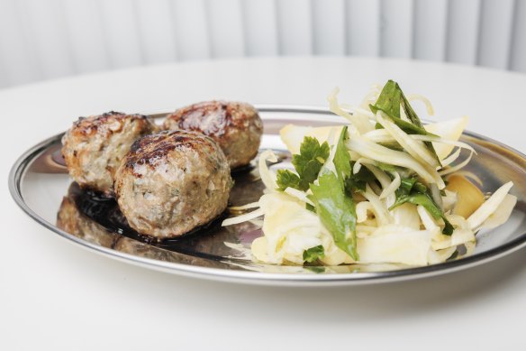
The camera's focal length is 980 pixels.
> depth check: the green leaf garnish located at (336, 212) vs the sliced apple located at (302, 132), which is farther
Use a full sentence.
Comparing the sliced apple located at (302, 132) and the green leaf garnish located at (336, 212), the more distant object is the sliced apple.
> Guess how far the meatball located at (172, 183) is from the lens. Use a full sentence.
The range from the camera to the meatball located at (172, 183) is 41.9 centimeters.
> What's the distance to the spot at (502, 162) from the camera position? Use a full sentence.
The z-distance from the camera to the spot at (502, 162) is 46.6 centimeters.
